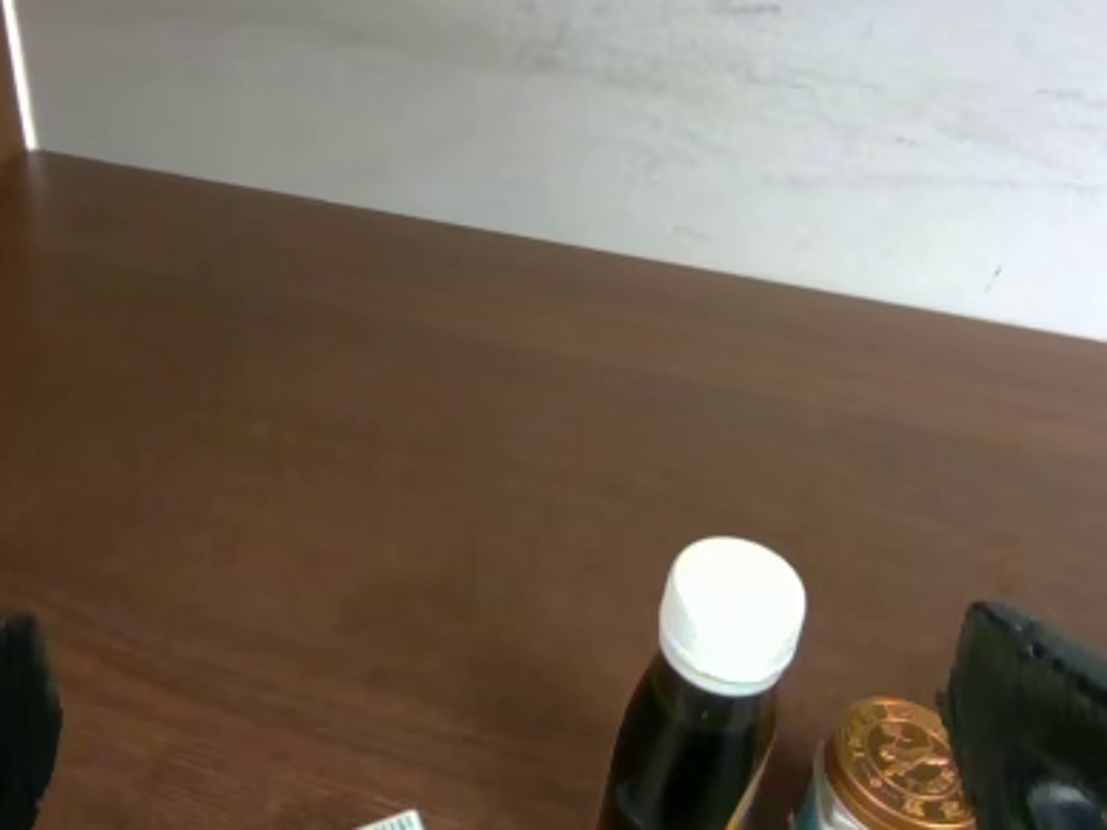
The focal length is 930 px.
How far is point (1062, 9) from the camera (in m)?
0.51
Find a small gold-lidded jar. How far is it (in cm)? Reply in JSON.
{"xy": [885, 797], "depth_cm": 22.7}
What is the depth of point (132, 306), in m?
0.52
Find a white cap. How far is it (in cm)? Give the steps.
Pixel: (731, 608)
Edge pixels: (712, 692), (749, 543)
Size in pixels = √((749 − 712)² + (692 − 543)²) = 154 px
Actual size ≈ 3.4 cm
Depth = focal length × actual size / size in pixels = 930 × 3.4 / 154 = 20.5 cm
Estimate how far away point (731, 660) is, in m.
0.20
